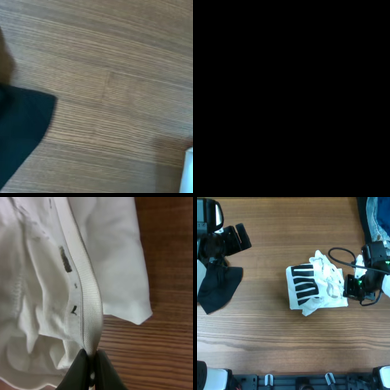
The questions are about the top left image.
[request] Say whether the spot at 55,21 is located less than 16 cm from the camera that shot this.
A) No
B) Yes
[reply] A
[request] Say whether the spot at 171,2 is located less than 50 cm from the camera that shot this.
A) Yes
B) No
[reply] A
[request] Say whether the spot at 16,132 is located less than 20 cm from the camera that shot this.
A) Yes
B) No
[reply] B
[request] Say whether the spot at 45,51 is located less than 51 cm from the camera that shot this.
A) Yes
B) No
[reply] A
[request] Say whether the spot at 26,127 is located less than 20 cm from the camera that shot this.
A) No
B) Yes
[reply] A
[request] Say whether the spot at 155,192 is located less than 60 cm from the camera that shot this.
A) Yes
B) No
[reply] A
